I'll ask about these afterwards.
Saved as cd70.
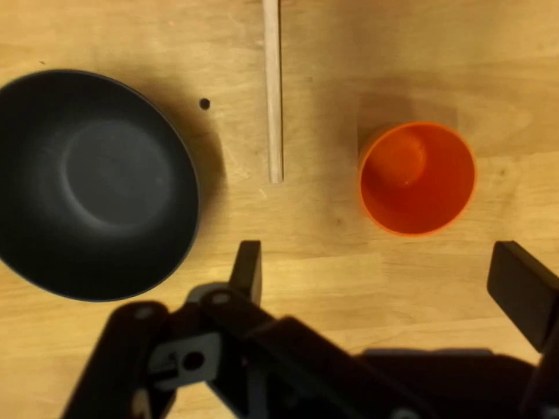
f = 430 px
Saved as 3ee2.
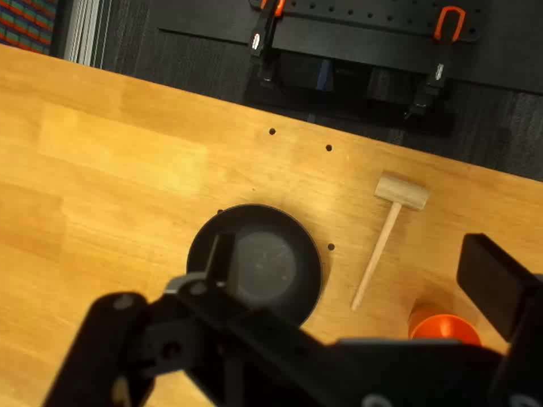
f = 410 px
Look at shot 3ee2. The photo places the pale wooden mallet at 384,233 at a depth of 0.528 metres.
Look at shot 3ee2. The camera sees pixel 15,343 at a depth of 0.657 metres.
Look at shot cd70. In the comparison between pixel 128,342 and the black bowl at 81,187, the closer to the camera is pixel 128,342.
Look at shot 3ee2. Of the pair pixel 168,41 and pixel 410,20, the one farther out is pixel 168,41.
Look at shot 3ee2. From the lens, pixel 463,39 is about 0.521 metres away.
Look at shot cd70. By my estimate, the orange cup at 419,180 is 0.341 metres from the camera.
